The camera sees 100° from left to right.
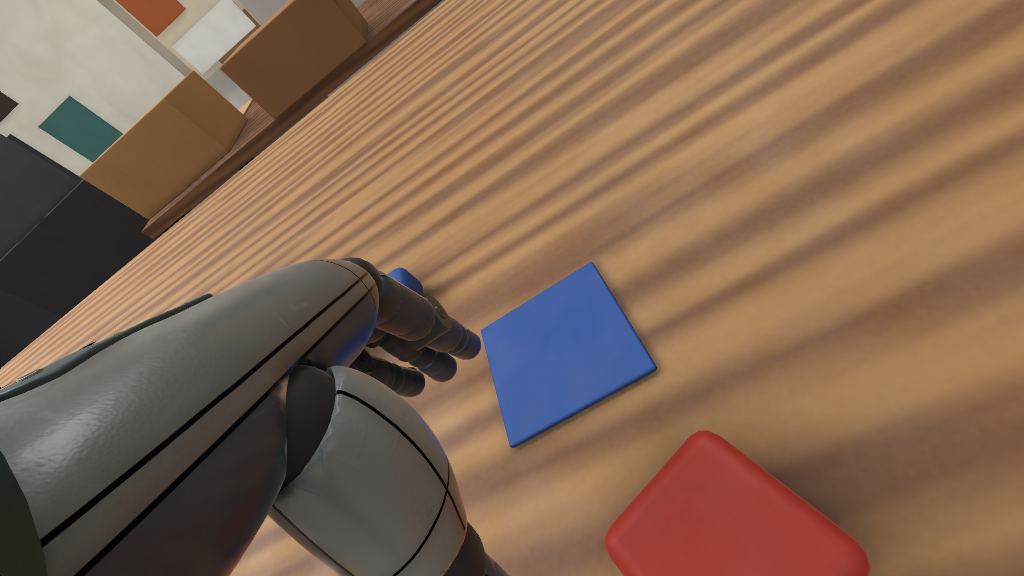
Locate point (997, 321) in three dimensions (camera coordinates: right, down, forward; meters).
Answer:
(0.201, 0.014, 0.181)

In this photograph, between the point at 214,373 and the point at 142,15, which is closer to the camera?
the point at 214,373

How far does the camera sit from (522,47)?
631 mm

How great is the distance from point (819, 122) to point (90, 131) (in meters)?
6.284

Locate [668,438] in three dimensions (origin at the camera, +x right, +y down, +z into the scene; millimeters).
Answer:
(80, 77, 222)

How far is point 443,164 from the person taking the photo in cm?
54.7

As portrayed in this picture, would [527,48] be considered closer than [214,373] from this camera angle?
No

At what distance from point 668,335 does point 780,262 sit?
0.073 m

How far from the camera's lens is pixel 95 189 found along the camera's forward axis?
2.983 m

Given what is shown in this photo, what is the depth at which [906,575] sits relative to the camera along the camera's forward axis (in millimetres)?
155

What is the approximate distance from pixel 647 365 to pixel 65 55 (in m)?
6.037

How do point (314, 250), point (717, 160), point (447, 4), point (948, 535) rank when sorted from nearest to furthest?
1. point (948, 535)
2. point (717, 160)
3. point (314, 250)
4. point (447, 4)

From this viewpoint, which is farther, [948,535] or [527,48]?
[527,48]

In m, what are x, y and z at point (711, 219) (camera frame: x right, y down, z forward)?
(0.131, -0.045, 0.285)

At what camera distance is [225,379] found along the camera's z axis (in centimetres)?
6.3

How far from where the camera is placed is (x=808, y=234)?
24.5cm

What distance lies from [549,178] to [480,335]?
0.549ft

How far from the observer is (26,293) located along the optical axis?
7.567 feet

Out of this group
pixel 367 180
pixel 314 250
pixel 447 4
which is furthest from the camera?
pixel 447 4

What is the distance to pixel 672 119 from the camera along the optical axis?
363mm

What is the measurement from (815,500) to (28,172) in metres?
4.414

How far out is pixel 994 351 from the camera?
0.176m

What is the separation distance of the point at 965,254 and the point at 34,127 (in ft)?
21.666
